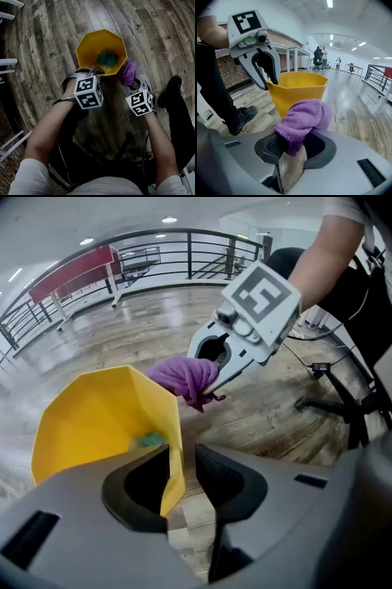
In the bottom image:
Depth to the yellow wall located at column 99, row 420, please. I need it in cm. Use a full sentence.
In this image, the depth of the yellow wall located at column 99, row 420 is roughly 14.9cm.
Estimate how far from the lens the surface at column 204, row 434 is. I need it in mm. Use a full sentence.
From the lens, the surface at column 204, row 434 is about 380mm away.
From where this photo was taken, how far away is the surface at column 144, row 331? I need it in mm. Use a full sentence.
The surface at column 144, row 331 has a depth from the camera of 695mm.
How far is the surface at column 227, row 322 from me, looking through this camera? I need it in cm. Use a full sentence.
The distance from the camera to the surface at column 227, row 322 is 14.0cm.
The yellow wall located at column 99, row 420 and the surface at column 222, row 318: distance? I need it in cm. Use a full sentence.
The estimated distance from the surface at column 222, row 318 to the yellow wall located at column 99, row 420 is 24.0cm.
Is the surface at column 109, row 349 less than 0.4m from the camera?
nope
